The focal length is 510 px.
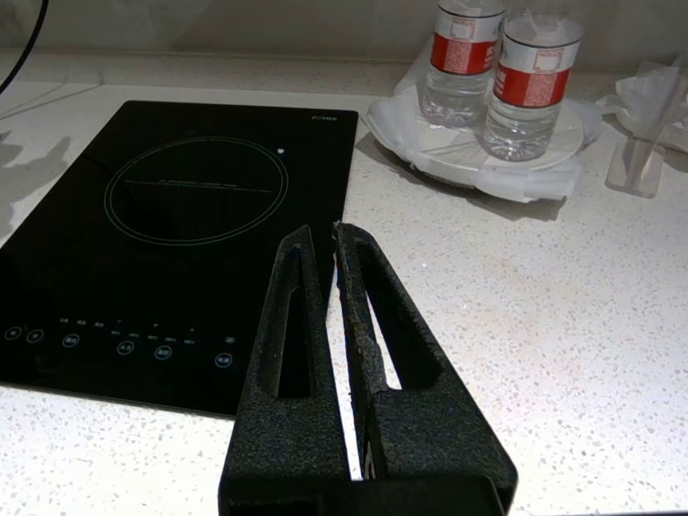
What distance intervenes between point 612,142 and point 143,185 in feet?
1.689

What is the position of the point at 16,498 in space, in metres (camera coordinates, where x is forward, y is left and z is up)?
(0.297, 0.201, -0.148)

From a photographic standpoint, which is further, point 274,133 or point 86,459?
point 274,133

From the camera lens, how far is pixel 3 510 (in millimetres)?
292

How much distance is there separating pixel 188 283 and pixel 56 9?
49.6 centimetres

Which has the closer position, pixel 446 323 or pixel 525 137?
pixel 446 323

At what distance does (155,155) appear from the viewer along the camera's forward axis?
56.5 cm

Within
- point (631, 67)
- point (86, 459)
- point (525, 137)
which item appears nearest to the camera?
point (86, 459)

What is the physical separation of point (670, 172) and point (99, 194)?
59.9 centimetres

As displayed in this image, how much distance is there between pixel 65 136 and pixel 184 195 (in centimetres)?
21.8

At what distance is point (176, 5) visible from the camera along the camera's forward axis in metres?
0.640

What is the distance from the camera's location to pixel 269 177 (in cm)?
53.8

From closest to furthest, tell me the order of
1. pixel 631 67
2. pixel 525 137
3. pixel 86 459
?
1. pixel 86 459
2. pixel 525 137
3. pixel 631 67

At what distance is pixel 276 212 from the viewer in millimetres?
496

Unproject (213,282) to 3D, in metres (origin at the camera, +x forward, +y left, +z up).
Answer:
(0.428, 0.111, -0.021)

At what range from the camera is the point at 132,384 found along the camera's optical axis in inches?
13.93

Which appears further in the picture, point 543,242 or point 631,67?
point 631,67

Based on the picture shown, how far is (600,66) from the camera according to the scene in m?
0.653

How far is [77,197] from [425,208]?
0.356 m

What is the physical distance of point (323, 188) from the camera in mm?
529

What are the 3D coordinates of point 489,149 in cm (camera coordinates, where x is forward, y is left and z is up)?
(53.4, -14.4, 10.9)

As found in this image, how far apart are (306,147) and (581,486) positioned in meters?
0.410

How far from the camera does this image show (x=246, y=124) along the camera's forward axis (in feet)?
2.022
